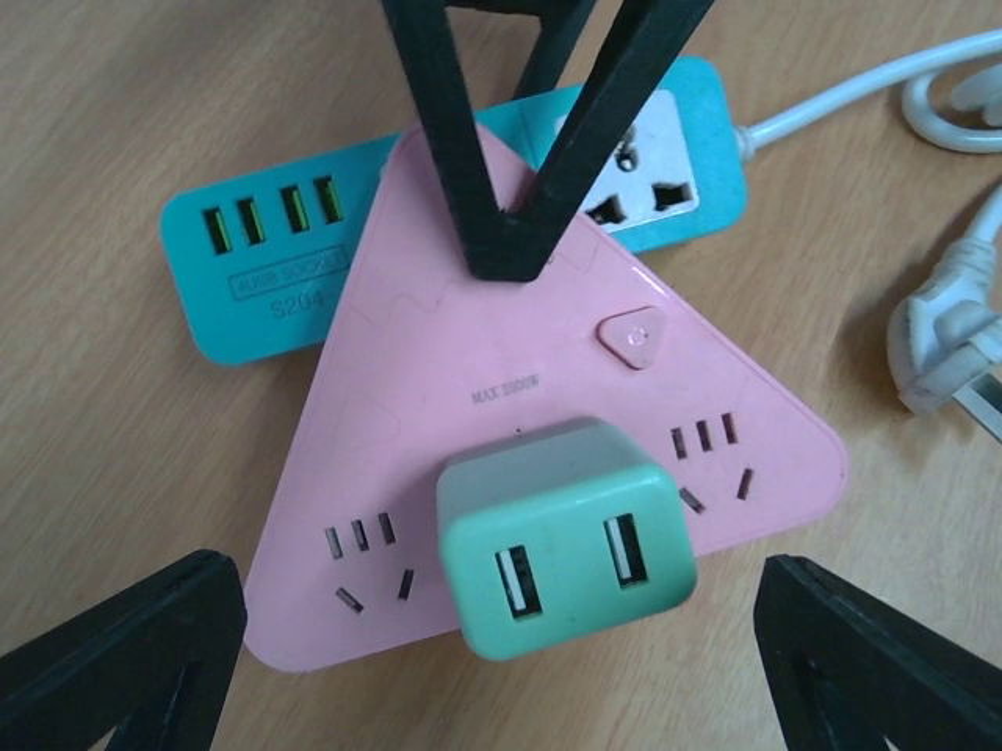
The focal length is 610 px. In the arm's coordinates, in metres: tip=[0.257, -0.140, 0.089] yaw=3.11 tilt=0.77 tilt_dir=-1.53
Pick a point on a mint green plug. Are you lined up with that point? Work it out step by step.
Mint green plug: pixel (565, 546)
Going straight down, the gripper lands at: (500, 587)
Offset right in the picture ≈ 0.010 m
Offset up in the picture ≈ 0.006 m
Picture right, in the arm's axes = (cos(yaw), sin(yaw)) = (cos(3.11), sin(3.11)) = (-1.000, 0.032)
Picture up, in the arm's axes = (-sin(yaw), cos(yaw)) = (-0.032, -1.000)
Move = offset right · picture right + offset up · picture up = 0.010 · (-1.000, 0.032) + 0.006 · (-0.032, -1.000) = (-0.010, -0.006) m
Target = tip + move = (0.257, -0.140) + (-0.010, -0.006) = (0.247, -0.146) m
Distance to move = √((-0.010)² + (-0.006)²) = 0.012 m
Lined up (within 0.02 m)? 0.012 < 0.02, so yes
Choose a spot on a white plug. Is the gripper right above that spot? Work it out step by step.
White plug: pixel (944, 335)
Going straight down, the gripper lands at: (500, 587)
Offset right in the picture ≈ 0.113 m
Offset up in the picture ≈ 0.064 m
Picture right, in the arm's axes = (cos(yaw), sin(yaw)) = (cos(3.11), sin(3.11)) = (-1.000, 0.032)
Picture up, in the arm's axes = (-sin(yaw), cos(yaw)) = (-0.032, -1.000)
Move = offset right · picture right + offset up · picture up = 0.113 · (-1.000, 0.032) + 0.064 · (-0.032, -1.000) = (-0.115, -0.060) m
Target = tip + move = (0.257, -0.140) + (-0.115, -0.060) = (0.142, -0.200) m
Distance to move = √((-0.115)² + (-0.060)²) = 0.130 m
Lined up (within 0.02 m)? 0.130 ≥ 0.02, so no
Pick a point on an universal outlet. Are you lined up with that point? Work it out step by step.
Universal outlet: pixel (443, 363)
Going straight down, the gripper lands at: (500, 587)
Offset right in the picture ≈ -0.017 m
Offset up in the picture ≈ 0.049 m
Picture right, in the arm's axes = (cos(yaw), sin(yaw)) = (cos(3.11), sin(3.11)) = (-1.000, 0.032)
Picture up, in the arm's axes = (-sin(yaw), cos(yaw)) = (-0.032, -1.000)
Move = offset right · picture right + offset up · picture up = -0.017 · (-1.000, 0.032) + 0.049 · (-0.032, -1.000) = (0.015, -0.050) m
Target = tip + move = (0.257, -0.140) + (0.015, -0.050) = (0.272, -0.190) m
Distance to move = √(0.015² + (-0.050)²) = 0.052 m
Lined up (within 0.02 m)? 0.052 ≥ 0.02, so no
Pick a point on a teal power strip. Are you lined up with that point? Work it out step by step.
Teal power strip: pixel (259, 243)
Going straight down, the gripper lands at: (500, 587)
Offset right in the picture ≈ -0.072 m
Offset up in the picture ≈ 0.089 m
Picture right, in the arm's axes = (cos(yaw), sin(yaw)) = (cos(3.11), sin(3.11)) = (-1.000, 0.032)
Picture up, in the arm's axes = (-sin(yaw), cos(yaw)) = (-0.032, -1.000)
Move = offset right · picture right + offset up · picture up = -0.072 · (-1.000, 0.032) + 0.089 · (-0.032, -1.000) = (0.069, -0.091) m
Target = tip + move = (0.257, -0.140) + (0.069, -0.091) = (0.326, -0.231) m
Distance to move = √(0.069² + (-0.091)²) = 0.114 m
Lined up (within 0.02 m)? 0.114 ≥ 0.02, so no
